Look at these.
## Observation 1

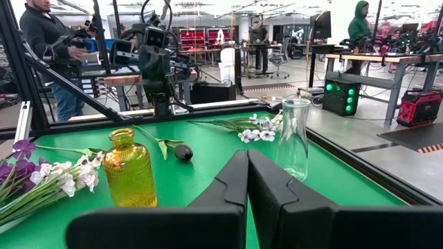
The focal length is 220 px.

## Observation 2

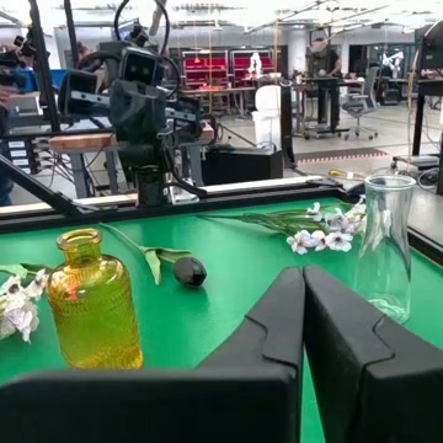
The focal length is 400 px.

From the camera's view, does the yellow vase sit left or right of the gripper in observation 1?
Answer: left
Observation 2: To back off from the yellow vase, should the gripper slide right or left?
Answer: right
